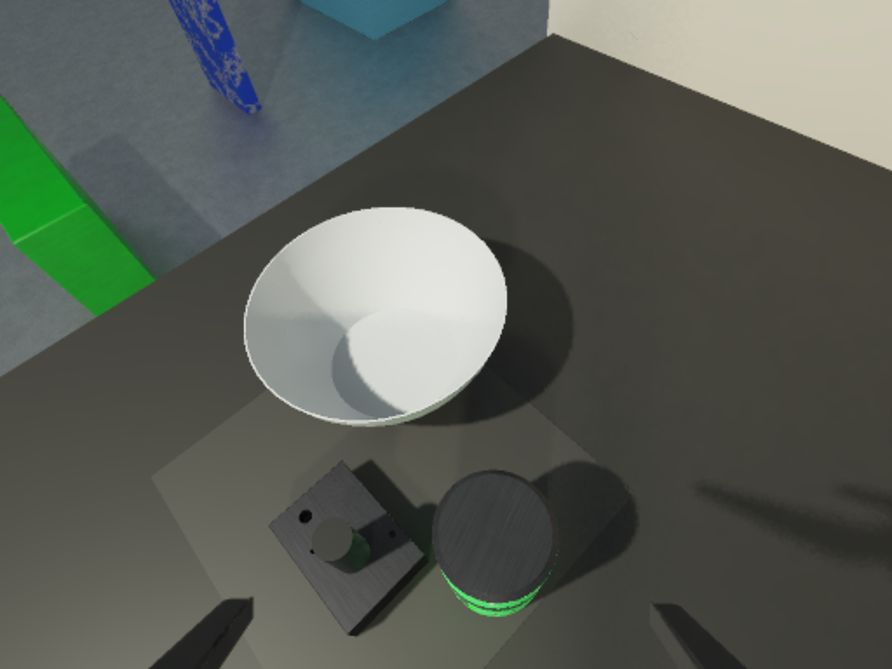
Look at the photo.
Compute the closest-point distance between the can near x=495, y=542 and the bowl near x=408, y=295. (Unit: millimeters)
57

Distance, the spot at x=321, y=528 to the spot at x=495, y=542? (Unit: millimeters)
115

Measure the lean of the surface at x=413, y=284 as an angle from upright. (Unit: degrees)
28

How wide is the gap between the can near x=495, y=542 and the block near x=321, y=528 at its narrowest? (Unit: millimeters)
13

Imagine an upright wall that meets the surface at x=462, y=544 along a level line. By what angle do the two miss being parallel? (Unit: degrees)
90

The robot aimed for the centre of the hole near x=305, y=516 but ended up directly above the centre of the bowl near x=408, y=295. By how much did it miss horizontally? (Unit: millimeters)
161

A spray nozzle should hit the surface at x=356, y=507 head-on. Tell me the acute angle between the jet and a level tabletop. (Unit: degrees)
90

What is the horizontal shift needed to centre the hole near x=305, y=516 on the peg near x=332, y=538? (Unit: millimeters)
47

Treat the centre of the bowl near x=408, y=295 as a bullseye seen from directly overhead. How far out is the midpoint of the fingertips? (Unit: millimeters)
244

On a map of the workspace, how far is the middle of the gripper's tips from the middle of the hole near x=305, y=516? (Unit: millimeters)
152

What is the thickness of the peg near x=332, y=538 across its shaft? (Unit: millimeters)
26

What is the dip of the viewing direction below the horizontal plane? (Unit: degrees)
57

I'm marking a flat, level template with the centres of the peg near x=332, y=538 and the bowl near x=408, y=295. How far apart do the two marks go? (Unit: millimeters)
179

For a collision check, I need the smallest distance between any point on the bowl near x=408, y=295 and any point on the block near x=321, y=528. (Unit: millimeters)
32

